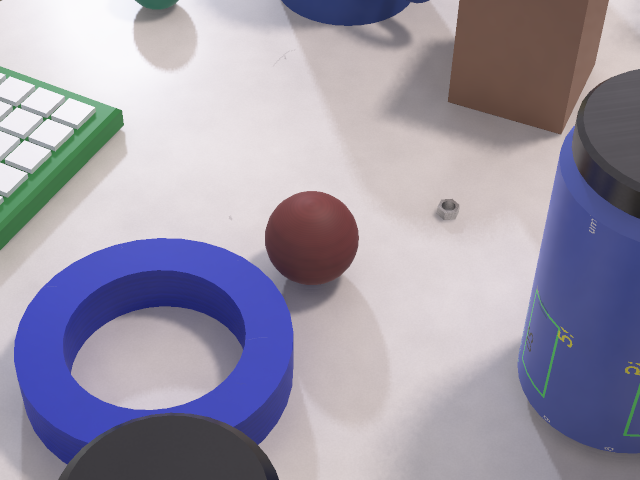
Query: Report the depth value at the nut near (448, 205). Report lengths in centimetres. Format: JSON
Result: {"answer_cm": 59.9}
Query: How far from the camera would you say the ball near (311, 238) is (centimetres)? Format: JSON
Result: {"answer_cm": 53.3}
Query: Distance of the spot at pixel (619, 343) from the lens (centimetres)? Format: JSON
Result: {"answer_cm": 44.9}
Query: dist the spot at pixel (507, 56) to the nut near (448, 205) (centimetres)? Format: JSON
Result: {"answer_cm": 8.6}
